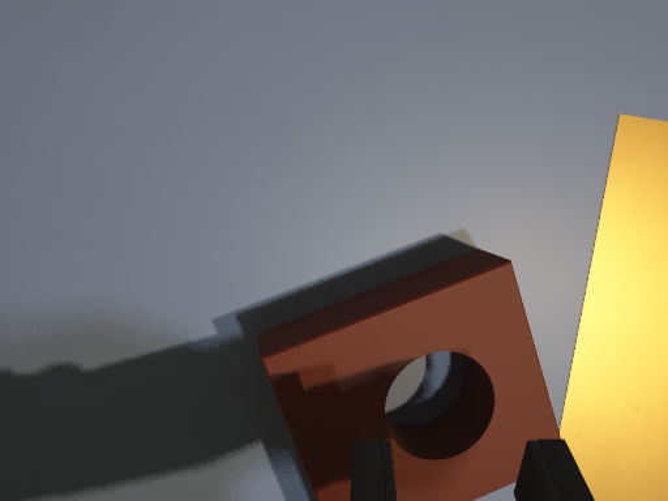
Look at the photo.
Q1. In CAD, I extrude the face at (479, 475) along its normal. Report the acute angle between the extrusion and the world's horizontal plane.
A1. 90 degrees

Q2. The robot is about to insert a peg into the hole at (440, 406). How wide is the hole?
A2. 0.03 m

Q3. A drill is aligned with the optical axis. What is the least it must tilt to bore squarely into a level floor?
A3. 13 degrees

